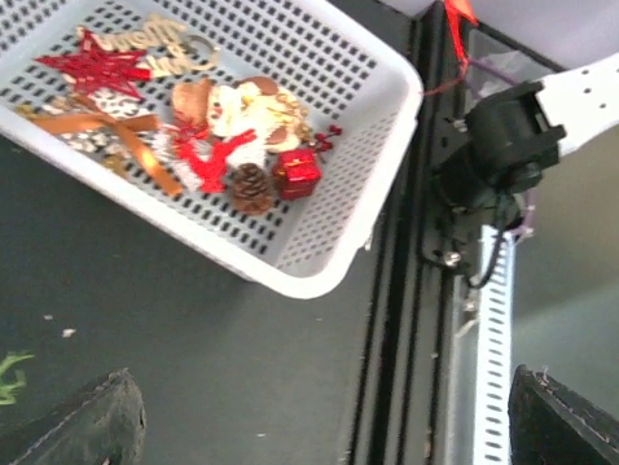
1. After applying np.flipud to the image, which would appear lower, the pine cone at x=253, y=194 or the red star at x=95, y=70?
The red star.
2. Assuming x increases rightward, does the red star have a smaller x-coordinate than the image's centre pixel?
Yes.
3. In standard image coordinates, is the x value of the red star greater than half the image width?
No.
